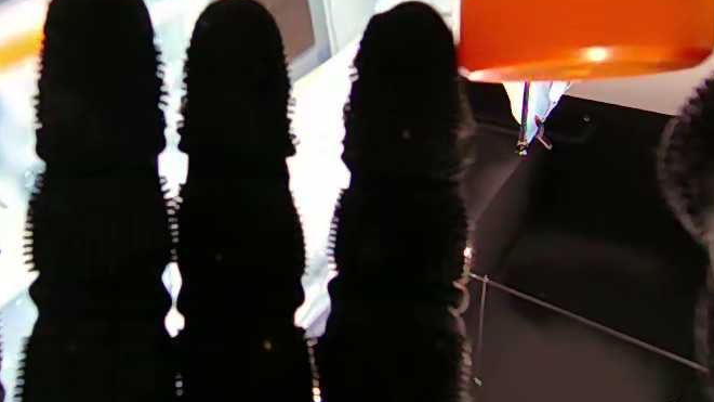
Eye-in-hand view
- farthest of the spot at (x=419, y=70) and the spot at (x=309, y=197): The spot at (x=309, y=197)
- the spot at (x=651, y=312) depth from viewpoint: 3468 mm
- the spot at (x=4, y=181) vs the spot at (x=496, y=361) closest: The spot at (x=4, y=181)
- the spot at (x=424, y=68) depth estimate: 107 mm
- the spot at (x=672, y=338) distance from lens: 3393 mm
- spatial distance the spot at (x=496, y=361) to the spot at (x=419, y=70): 3646 mm
